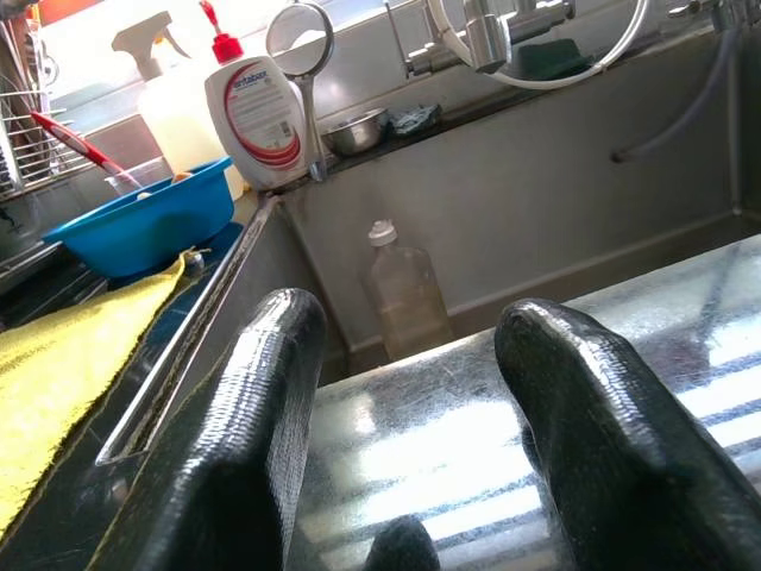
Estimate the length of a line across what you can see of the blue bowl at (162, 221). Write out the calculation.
Physical size ≈ 13.4 cm
Edge pixels: (77, 255), (229, 196)
Apparent size = √((229 - 77)² + (255 - 196)²) = 163 px
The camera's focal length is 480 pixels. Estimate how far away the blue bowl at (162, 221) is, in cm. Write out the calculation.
Depth = focal length × physical size / apparent size = 480 × 13.4 / 163 = 39.5 cm
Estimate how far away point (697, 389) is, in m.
0.100
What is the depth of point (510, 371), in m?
0.101
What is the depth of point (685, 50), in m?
0.527
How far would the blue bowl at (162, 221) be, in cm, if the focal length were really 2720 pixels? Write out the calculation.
Depth = focal length × physical size / apparent size = 2720 × 13.4 / 163 = 223.6 cm
